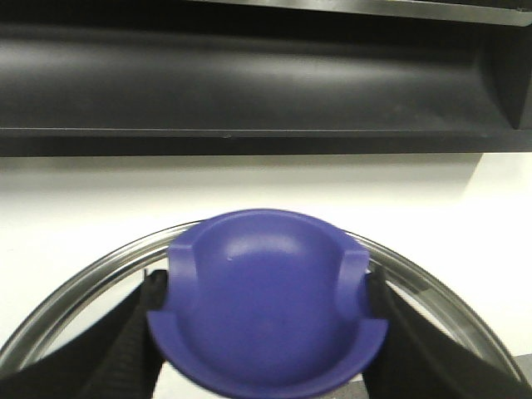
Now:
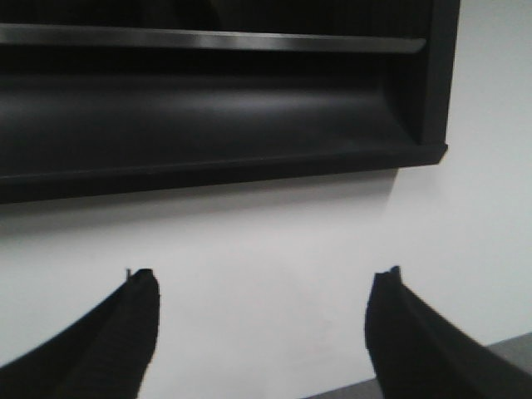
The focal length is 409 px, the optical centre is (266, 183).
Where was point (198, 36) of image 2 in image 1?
out of view
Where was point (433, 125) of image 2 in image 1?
out of view
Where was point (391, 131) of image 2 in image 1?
[484, 112]
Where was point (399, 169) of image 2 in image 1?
[483, 155]
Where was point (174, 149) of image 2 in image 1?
[251, 116]
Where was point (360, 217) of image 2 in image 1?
[434, 203]
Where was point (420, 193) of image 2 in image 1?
[504, 182]
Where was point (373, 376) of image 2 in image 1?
hidden
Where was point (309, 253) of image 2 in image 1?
[376, 237]
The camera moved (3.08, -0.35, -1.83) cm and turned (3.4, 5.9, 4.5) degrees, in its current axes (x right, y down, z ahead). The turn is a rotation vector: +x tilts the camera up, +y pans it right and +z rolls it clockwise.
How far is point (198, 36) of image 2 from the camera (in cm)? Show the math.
Match in image 1: out of view, so can't triangulate
Depth by eye ≈ 34.5 cm
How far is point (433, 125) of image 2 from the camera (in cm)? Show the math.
Match in image 1: out of view, so can't triangulate
Depth by eye ≈ 44.9 cm
